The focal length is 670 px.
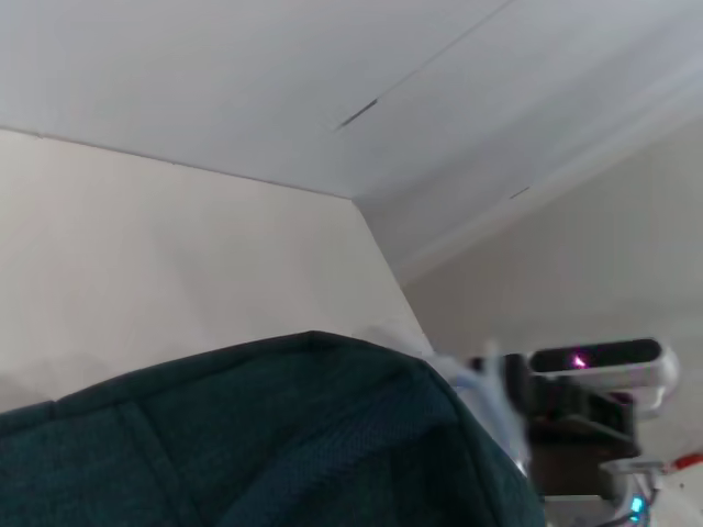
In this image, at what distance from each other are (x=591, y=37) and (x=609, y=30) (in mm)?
21

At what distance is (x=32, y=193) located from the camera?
0.415 meters

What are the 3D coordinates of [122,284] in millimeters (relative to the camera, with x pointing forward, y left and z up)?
(443, 146, -12)

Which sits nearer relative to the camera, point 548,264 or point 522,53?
point 522,53

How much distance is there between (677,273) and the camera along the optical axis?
1.421m

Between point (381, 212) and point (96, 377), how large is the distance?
646mm

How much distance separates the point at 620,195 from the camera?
1.439 metres

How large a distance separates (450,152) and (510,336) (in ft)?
2.525

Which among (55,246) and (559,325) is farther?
(559,325)

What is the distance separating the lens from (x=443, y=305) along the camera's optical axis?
1582 mm

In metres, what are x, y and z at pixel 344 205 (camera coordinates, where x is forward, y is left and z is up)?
(0.844, 0.000, 0.077)

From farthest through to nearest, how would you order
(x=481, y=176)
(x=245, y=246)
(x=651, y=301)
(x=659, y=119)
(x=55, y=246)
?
(x=651, y=301), (x=659, y=119), (x=481, y=176), (x=245, y=246), (x=55, y=246)

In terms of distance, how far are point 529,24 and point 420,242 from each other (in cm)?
67.3

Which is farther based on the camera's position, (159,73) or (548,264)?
(548,264)

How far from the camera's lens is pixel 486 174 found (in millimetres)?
1048

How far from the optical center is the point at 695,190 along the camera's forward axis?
54.86 inches

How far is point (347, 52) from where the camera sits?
1.720 feet

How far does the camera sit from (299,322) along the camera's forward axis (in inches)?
24.19

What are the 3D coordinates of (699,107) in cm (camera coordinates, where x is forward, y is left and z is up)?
(129.0, -67.7, 30.6)

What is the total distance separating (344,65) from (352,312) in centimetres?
27.4

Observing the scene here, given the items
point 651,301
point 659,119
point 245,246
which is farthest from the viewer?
point 651,301

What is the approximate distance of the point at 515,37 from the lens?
64.3cm

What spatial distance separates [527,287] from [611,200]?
0.839 feet
